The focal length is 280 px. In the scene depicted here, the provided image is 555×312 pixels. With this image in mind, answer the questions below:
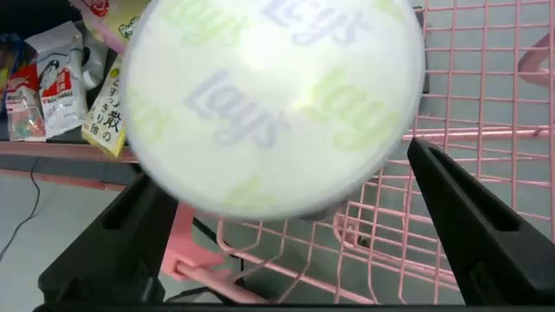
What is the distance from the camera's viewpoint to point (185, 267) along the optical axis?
15.7cm

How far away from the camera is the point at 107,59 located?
591mm

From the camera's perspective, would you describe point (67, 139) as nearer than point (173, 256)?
No

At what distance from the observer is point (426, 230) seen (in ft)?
2.499

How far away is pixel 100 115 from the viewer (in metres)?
0.511

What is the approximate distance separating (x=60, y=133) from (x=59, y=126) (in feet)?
0.041

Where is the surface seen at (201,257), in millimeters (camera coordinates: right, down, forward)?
(-43, 59, 164)

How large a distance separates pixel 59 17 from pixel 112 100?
12.77 inches

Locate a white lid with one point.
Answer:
[273, 103]

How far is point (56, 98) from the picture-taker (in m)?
0.564

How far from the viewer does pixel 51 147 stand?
1.982 ft

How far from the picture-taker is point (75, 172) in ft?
3.806

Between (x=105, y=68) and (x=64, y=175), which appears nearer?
(x=105, y=68)

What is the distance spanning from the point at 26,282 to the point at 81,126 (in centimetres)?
114.5

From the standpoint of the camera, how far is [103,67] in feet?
1.912

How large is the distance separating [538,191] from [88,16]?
0.991 m

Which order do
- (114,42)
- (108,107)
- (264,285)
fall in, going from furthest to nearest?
(264,285), (108,107), (114,42)

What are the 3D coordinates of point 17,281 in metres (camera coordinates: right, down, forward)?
(-1.137, 0.553, 1.257)
